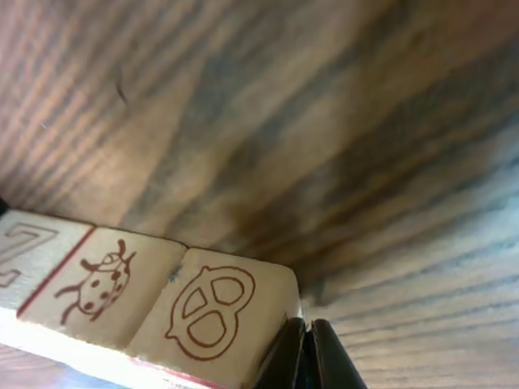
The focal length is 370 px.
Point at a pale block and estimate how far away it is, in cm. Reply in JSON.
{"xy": [227, 301], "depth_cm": 8.9}
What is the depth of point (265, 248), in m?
0.091
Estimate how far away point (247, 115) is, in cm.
6.4
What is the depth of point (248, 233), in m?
0.088
